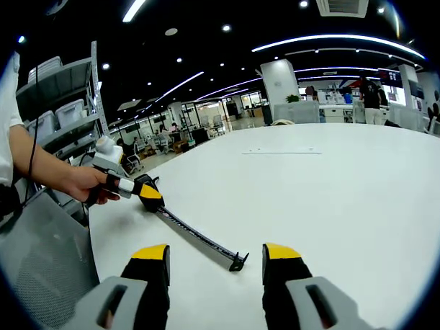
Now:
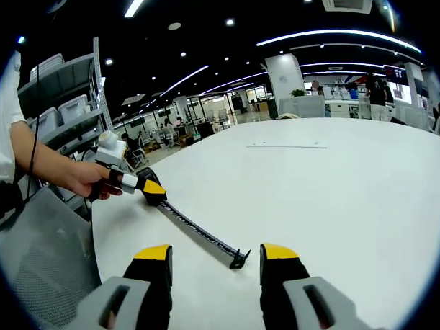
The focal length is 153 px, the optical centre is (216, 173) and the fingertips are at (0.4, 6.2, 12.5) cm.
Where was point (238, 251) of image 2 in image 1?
[237, 254]
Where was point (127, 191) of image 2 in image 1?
[124, 196]
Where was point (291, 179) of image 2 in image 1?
[287, 184]
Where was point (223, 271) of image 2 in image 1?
[222, 273]
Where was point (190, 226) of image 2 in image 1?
[189, 232]
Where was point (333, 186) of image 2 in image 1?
[329, 190]
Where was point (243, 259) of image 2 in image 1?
[241, 262]
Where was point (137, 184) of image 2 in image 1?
[133, 189]
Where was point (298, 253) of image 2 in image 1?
[300, 253]
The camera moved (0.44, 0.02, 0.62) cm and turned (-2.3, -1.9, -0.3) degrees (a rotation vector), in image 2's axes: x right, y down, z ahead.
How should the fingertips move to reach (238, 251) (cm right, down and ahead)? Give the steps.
Same point in image 1: (237, 254)
Lens distortion: too large to triangulate
Depth by eye ~ 14.8 cm
Right of the camera ~ 2.4 cm
Down from the camera ~ 8.3 cm
From the fingertips = (right, down, depth) - fingertips = (2.4, 8.3, 14.8) - (0.4, 6.2, 12.5) = (2.0, 2.1, 2.3) cm
Between the fingers? no
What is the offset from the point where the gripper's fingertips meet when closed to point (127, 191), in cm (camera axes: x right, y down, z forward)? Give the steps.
Same point in image 1: (124, 196)
Lens distortion: too large to triangulate
Depth by eye ~ 28.9 cm
Right of the camera ~ -19.3 cm
Down from the camera ~ 3.8 cm
From the fingertips = (right, down, depth) - fingertips = (-19.3, 3.8, 28.9) - (0.4, 6.2, 12.5) = (-19.7, -2.4, 16.4) cm
Between the fingers? no
